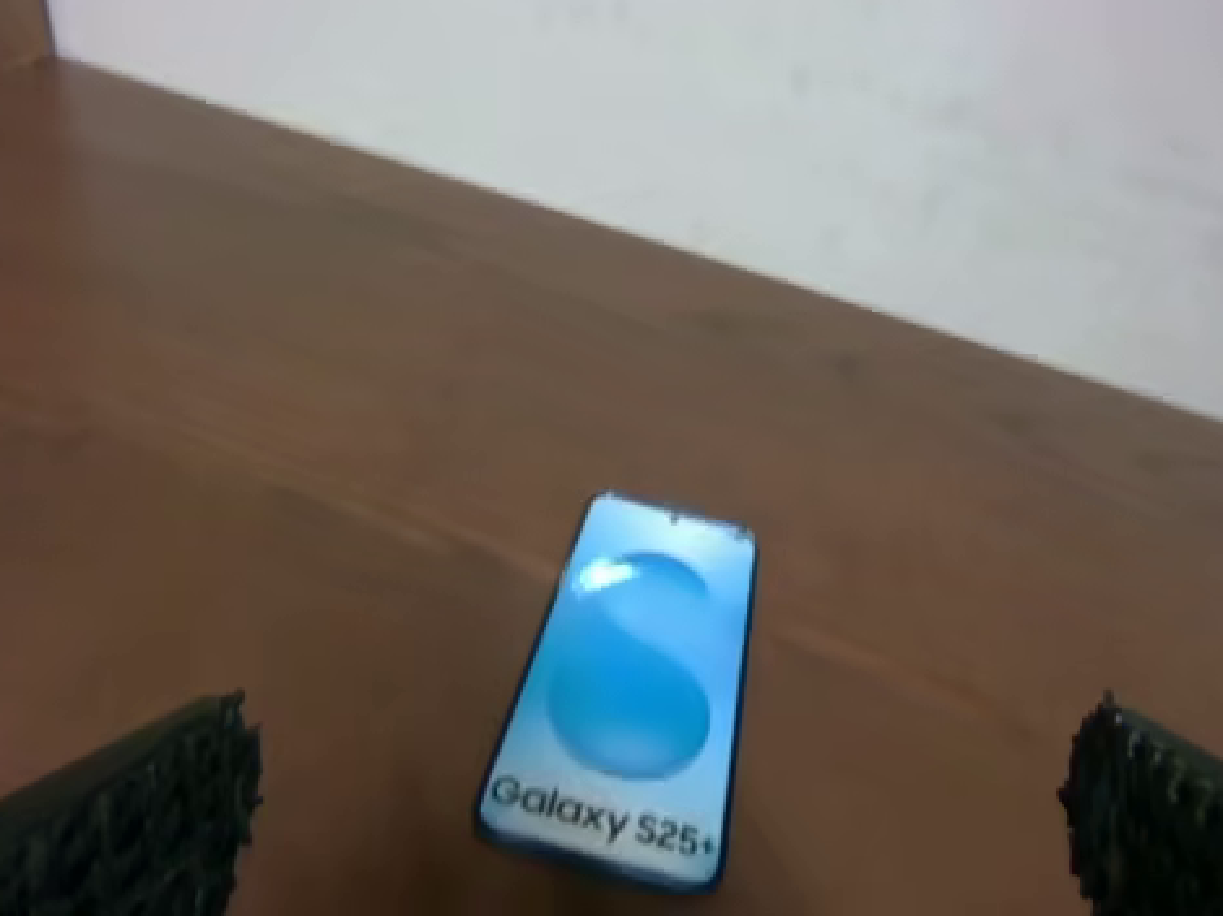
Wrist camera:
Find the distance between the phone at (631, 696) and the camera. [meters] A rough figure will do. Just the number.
0.29
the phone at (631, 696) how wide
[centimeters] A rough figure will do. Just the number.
7
